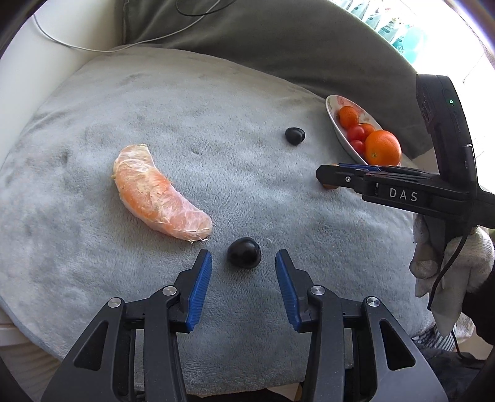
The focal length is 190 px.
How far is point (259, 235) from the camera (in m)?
0.15
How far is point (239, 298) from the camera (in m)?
0.12
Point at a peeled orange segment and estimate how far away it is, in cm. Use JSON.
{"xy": [156, 195], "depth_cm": 12.0}
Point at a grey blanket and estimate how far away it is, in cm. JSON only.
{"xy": [186, 124], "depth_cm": 18.1}
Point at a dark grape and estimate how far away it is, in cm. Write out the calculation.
Pixel: (243, 257)
Edge pixels: (227, 249), (261, 256)
Span in the image = √((261 − 227)² + (256 − 249)²) = 35 px
Physical span ≈ 2.4 cm
Depth = focal length × physical span / span in the image = 190 × 2.4 / 35 = 13.0 cm
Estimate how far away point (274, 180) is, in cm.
18.3
